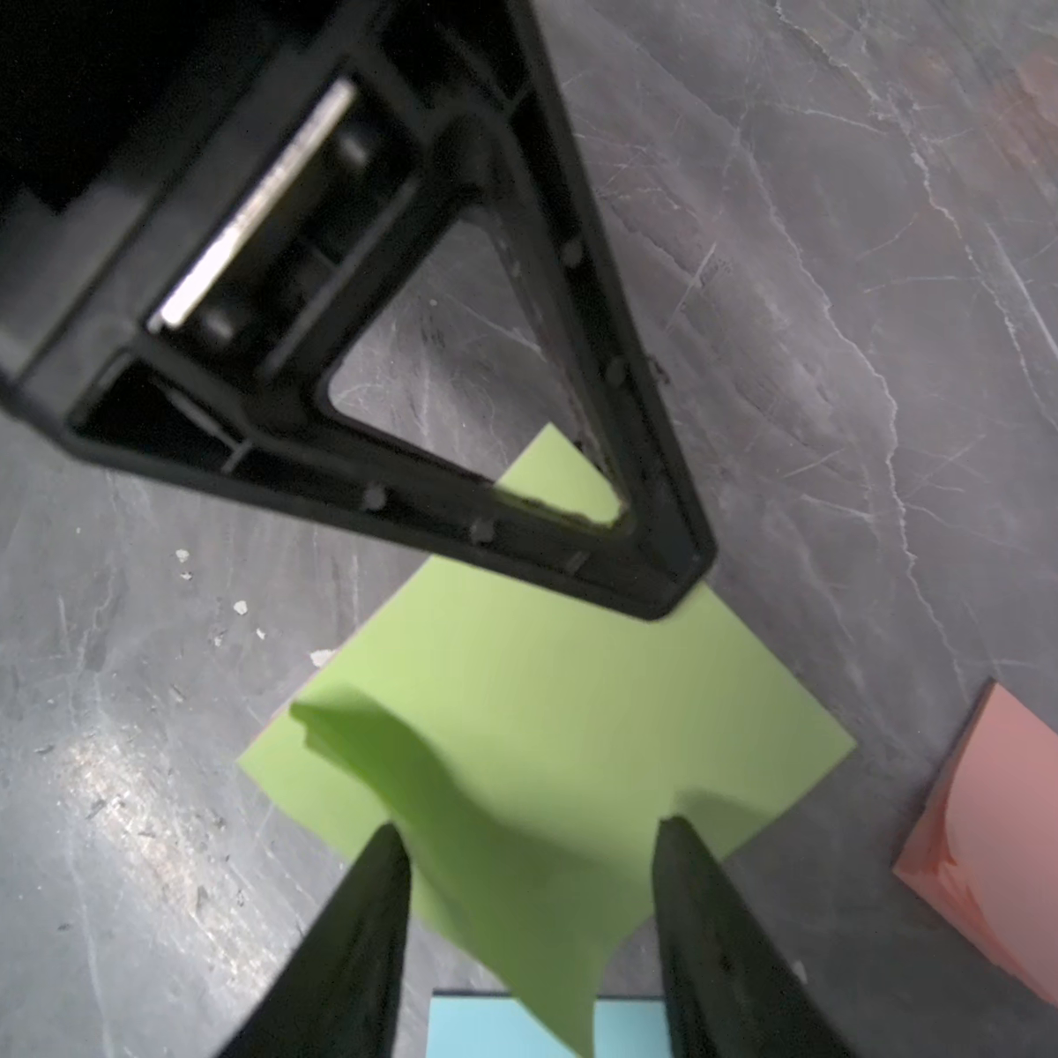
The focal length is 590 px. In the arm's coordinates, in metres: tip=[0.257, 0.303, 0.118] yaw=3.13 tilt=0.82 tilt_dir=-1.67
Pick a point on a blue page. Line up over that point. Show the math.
Blue page: pixel (469, 1016)
Spot straight below the gripper: (491, 800)
Offset right in the picture ≈ -0.005 m
Offset up in the picture ≈ -0.055 m
Picture right, in the arm's axes = (cos(yaw), sin(yaw)) = (cos(3.13), sin(3.13)) = (-1.000, 0.012)
Picture up, in the arm's axes = (-sin(yaw), cos(yaw)) = (-0.012, -1.000)
Move = offset right * picture right + offset up * picture up = -0.005 * (-1.000, 0.012) + (-0.055) * (-0.012, -1.000) = (0.006, 0.055) m
New position = tip + move = (0.257, 0.303) + (0.006, 0.055) = (0.263, 0.358) m
Distance to move = sqrt(0.006^2 + 0.055^2) = 0.055 m
Lined up before the move (within 0.02 m)? 0.055 >= 0.02, so no
